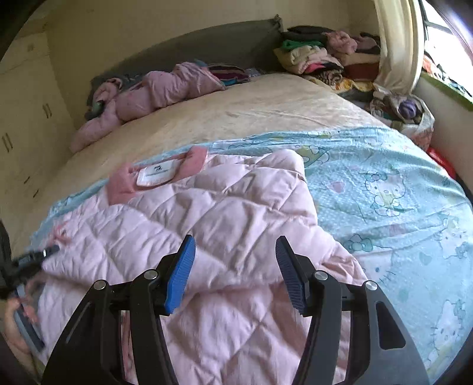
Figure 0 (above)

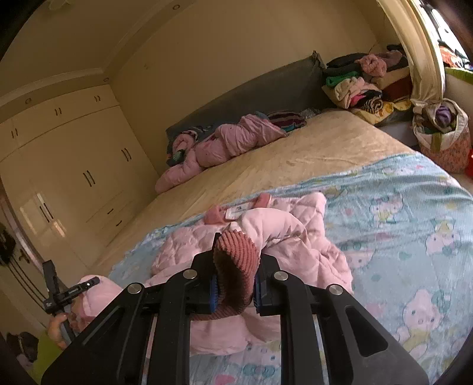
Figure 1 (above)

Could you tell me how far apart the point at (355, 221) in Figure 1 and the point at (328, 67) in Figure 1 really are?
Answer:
158.5 cm.
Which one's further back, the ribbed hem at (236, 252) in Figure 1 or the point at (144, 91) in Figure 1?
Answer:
The point at (144, 91) in Figure 1.
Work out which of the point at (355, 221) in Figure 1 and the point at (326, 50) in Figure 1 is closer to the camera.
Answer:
The point at (355, 221) in Figure 1.
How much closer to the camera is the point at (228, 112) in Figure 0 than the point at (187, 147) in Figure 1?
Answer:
107.2 cm.
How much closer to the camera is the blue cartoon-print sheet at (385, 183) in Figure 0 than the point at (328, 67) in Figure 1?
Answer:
94.6 cm.
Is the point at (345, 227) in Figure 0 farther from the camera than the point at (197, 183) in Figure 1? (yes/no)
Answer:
No.
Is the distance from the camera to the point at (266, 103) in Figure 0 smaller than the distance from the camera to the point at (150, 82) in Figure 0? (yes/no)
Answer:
Yes.
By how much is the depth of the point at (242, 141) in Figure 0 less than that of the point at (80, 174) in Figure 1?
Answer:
126.8 cm.
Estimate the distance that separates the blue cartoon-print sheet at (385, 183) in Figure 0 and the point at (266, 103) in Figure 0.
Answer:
57.6 cm.
